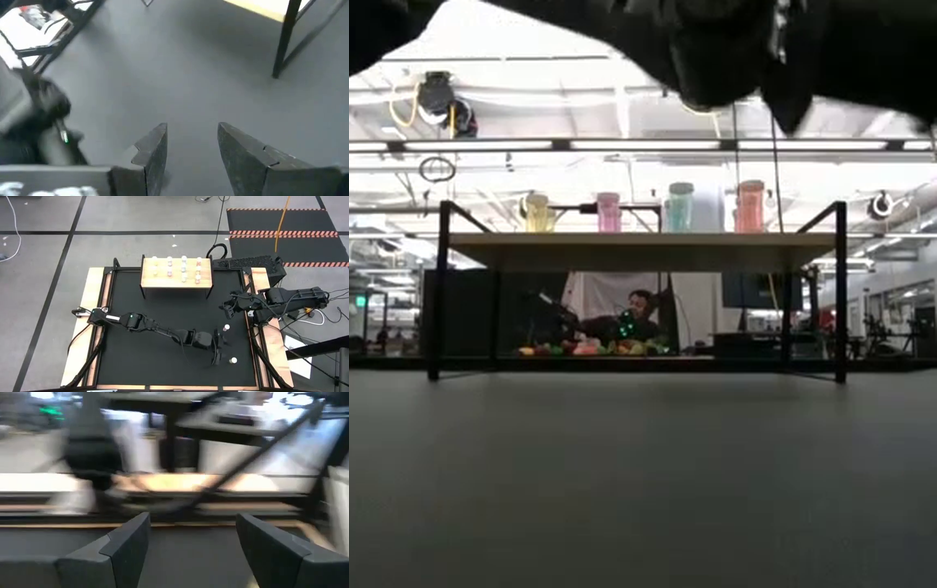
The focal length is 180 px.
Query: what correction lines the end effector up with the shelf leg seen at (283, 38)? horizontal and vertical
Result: right by 10.9 cm and up by 5.1 cm
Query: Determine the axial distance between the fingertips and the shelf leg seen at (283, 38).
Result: 10.9 cm
